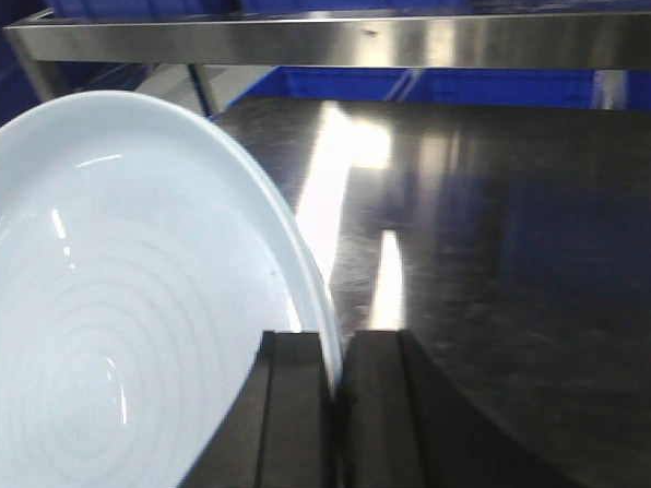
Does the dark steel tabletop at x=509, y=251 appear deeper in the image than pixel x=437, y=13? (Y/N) N
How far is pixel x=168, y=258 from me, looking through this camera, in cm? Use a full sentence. The depth of pixel x=168, y=258 is 18.7 centimetres.
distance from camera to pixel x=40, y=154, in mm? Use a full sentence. Pixel x=40, y=154 lies at roughly 190 millimetres from the camera.
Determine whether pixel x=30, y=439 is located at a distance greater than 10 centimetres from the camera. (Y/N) Y
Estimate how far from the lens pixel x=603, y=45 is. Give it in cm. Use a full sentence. The distance from the camera to pixel x=603, y=45 is 52.9 centimetres.
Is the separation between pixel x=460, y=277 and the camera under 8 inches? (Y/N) N
